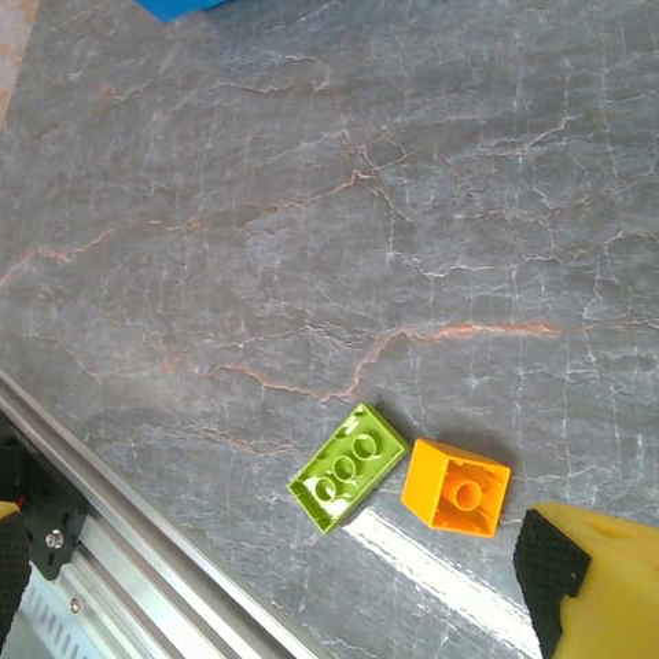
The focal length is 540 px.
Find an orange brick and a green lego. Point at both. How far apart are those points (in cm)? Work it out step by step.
Orange brick: at (453, 486), depth: about 23.0 cm
Green lego: at (365, 446), depth: about 26.9 cm
Difference in the image plane: about 3.2 cm
Depth difference = 26.9 - 23.0 = 3.9 cm
Distance = sqrt(difference in the image plane^2 + depth difference^2) = sqrt(3.2^2 + 3.9^2) = 5.0 cm
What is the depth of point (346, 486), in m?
0.274
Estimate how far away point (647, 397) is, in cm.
21.1
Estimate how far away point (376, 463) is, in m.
0.264
